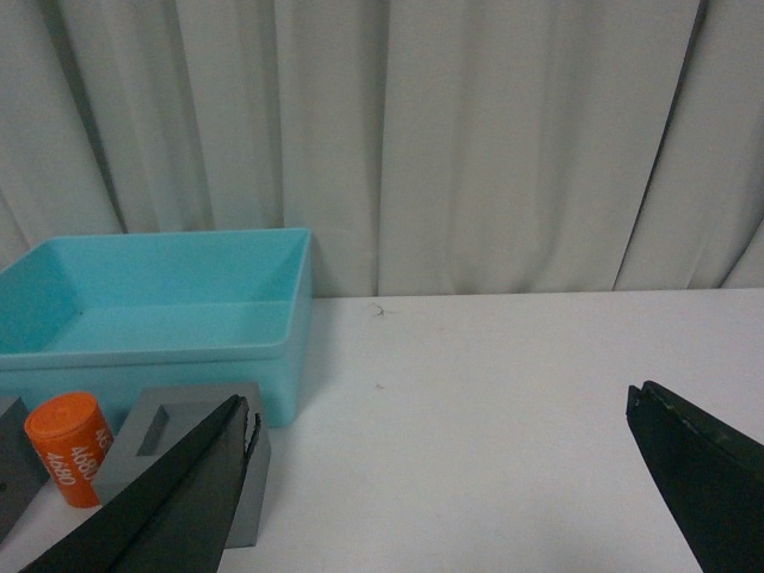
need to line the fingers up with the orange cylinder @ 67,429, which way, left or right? left
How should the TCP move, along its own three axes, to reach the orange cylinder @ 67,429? left by 230 mm / down by 179 mm / forward by 162 mm
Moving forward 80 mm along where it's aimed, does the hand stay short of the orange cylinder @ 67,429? yes
